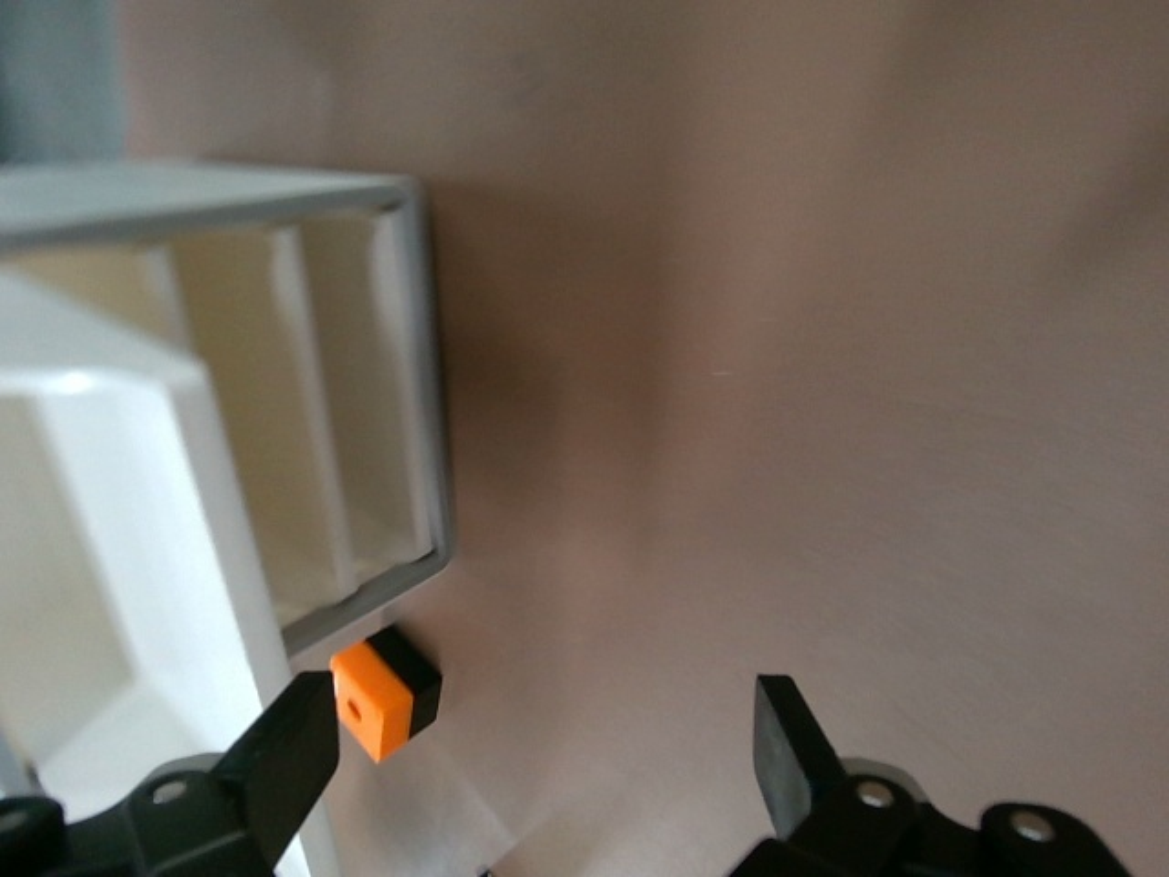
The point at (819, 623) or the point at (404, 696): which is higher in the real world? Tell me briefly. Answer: It's the point at (404, 696).
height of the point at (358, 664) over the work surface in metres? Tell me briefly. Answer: It's 0.05 m up.
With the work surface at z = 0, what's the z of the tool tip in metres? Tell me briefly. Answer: I'd estimate 0.20 m.
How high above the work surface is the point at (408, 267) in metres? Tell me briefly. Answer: It's 0.02 m up.
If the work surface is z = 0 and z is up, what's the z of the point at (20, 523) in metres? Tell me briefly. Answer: It's 0.23 m up.
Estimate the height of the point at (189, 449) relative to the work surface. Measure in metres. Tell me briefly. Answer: Its height is 0.20 m.
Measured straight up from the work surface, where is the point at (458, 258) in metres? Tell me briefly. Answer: Its height is 0.00 m.
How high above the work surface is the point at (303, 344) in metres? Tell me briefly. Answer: Its height is 0.09 m.
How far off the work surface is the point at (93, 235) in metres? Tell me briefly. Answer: It's 0.19 m up.
